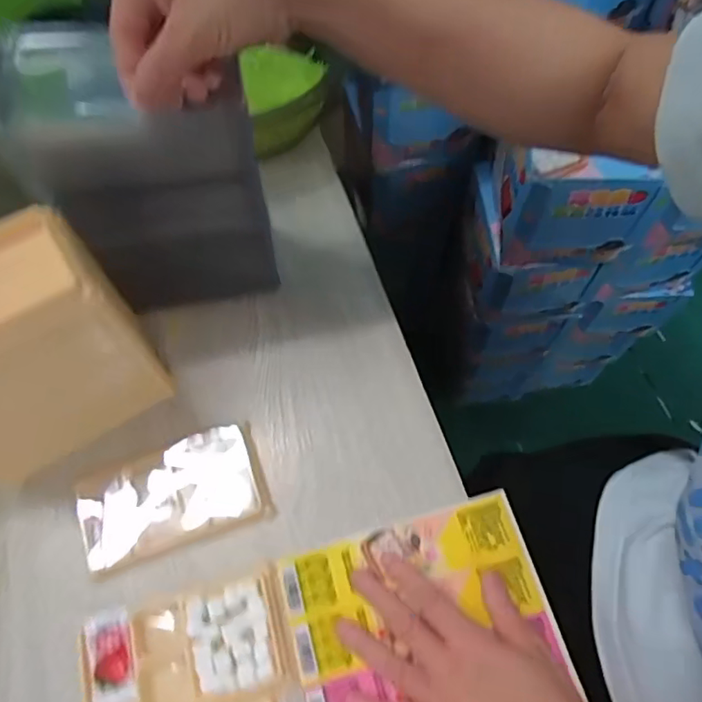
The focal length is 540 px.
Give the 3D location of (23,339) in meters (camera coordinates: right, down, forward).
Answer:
(-0.186, -0.006, 0.313)

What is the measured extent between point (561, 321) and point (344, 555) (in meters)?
0.513

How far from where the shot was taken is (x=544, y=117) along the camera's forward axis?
0.346 meters

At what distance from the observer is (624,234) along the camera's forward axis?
57.6cm

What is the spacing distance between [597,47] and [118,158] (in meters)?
0.287

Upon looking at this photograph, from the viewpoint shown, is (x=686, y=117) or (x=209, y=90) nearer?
(x=686, y=117)

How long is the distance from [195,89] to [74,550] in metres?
0.326

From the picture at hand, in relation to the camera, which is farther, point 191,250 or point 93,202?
point 191,250

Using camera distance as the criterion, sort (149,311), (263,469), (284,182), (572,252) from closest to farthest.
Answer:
1. (263,469)
2. (149,311)
3. (284,182)
4. (572,252)

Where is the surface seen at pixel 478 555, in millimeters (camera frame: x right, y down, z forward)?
(91, 145, 373)

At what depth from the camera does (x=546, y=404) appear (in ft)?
3.651

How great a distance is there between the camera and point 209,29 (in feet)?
0.944

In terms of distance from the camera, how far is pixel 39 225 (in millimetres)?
340

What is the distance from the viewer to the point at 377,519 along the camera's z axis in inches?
15.39

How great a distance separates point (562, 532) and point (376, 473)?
22.8cm

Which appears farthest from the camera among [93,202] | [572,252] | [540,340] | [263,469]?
[540,340]

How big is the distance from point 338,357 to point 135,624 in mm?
242

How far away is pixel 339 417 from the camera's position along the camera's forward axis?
43.0 cm

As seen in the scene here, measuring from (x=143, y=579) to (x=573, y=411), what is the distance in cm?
95.1

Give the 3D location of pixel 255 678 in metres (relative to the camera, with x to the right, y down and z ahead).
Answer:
(-0.062, 0.213, 0.343)

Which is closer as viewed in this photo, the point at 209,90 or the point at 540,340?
the point at 209,90

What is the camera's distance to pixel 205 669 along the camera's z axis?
0.345 meters

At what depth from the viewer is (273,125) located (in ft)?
1.632
